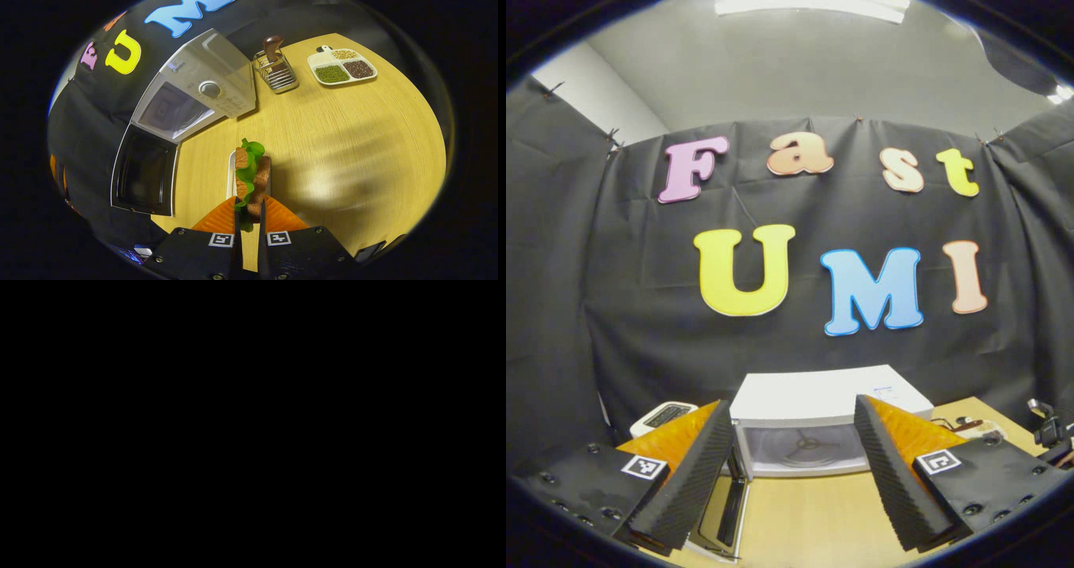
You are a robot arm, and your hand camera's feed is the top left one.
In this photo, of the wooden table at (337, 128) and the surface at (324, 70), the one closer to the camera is the wooden table at (337, 128).
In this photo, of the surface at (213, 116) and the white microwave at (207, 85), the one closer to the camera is the white microwave at (207, 85).
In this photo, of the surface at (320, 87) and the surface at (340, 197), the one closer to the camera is the surface at (340, 197).
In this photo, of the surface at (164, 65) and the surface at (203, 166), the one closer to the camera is the surface at (164, 65).
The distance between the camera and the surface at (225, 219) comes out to 89 mm.
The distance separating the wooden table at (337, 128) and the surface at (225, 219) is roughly 227 mm.
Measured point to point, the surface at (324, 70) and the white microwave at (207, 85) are 271 mm apart.
